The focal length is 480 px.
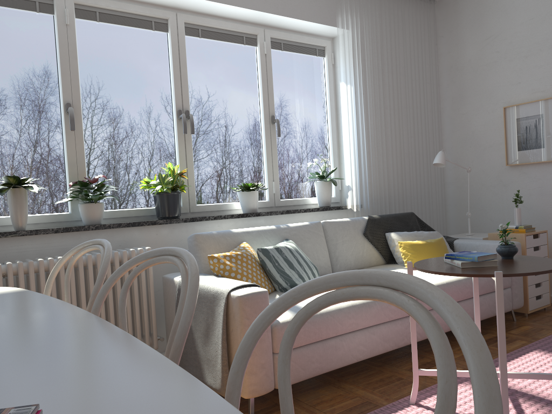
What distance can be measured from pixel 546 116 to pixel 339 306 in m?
2.71

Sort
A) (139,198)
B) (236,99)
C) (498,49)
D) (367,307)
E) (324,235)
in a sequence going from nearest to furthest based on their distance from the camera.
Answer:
(367,307)
(139,198)
(324,235)
(236,99)
(498,49)

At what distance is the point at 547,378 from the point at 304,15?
10.1 ft

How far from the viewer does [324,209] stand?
3.91 metres

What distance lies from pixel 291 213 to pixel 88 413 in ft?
10.4

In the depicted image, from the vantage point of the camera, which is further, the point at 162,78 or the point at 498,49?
the point at 498,49

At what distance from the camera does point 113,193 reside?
3225 mm

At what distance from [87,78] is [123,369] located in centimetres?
285

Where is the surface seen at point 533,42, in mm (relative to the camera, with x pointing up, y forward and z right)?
(1467, 4053, 2183)

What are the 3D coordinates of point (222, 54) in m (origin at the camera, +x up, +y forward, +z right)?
(1.25, 3.71, -0.41)

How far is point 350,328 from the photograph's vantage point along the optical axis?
2.55 metres

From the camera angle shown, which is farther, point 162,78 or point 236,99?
point 236,99

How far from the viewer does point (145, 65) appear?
336cm

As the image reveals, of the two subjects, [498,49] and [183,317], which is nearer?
[183,317]

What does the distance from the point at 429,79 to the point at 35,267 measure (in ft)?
12.4

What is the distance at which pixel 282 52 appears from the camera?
4.04 meters

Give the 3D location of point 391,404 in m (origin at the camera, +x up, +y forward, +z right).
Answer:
(-0.90, 2.29, 0.55)

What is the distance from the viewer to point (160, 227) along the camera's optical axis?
10.3 ft

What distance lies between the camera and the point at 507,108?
13.9 feet

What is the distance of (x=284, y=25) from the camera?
12.9 feet

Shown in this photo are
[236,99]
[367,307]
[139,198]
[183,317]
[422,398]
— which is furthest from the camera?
[236,99]

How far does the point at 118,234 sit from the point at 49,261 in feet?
1.64

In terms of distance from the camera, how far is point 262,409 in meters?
2.33
